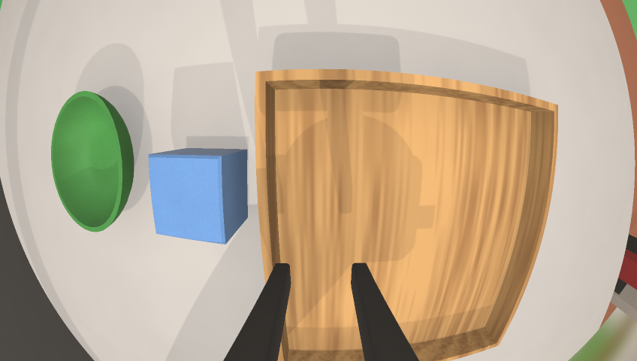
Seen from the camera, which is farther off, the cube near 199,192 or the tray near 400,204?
tray
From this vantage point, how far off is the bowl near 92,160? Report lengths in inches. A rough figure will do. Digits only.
4
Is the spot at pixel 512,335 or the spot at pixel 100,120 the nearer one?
spot at pixel 100,120
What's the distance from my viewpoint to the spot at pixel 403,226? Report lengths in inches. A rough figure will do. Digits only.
5
